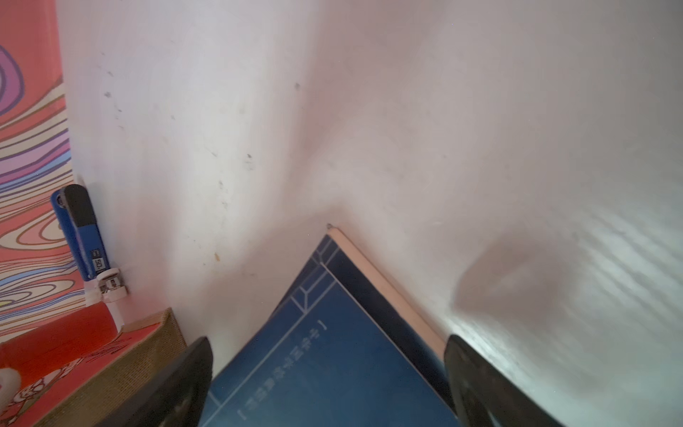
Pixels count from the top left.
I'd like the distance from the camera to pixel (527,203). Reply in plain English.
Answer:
Around 0.087 m.
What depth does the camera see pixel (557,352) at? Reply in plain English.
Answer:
I'd estimate 0.092 m.
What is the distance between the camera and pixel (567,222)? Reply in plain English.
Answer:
Maybe 0.082 m.
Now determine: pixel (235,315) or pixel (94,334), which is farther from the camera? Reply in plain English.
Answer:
pixel (94,334)
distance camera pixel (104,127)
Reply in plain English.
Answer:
That's 0.304 m.
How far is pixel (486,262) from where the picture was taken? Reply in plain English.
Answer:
Looks like 0.098 m.
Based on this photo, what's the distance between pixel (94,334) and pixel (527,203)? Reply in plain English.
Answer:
0.712 m
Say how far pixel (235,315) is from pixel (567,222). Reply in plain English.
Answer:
It's about 0.233 m.
